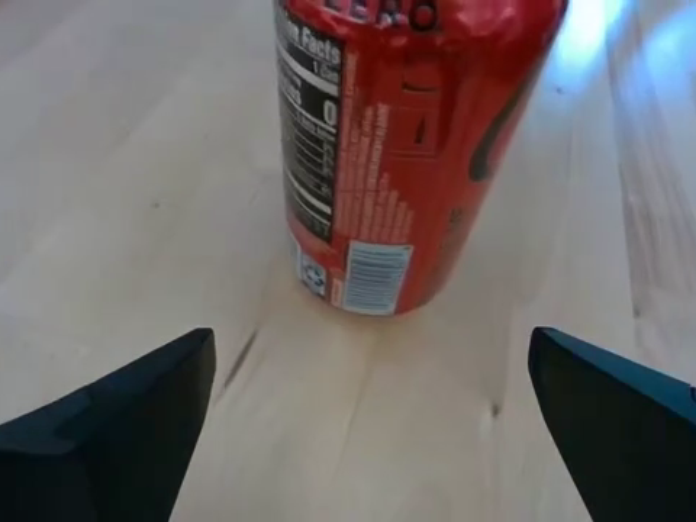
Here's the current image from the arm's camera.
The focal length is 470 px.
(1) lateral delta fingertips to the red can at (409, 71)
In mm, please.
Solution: 7 right
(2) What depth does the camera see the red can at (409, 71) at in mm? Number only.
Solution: 93
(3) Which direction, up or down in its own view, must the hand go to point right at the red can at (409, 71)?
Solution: up
